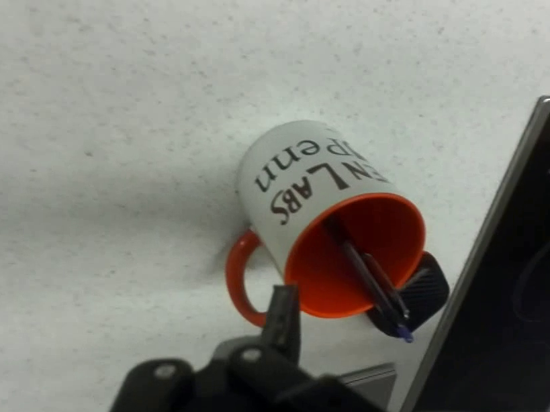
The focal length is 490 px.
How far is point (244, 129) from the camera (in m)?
0.298
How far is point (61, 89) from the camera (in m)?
0.248
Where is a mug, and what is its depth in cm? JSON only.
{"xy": [307, 182], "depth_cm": 25.6}
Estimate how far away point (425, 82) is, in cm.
32.6
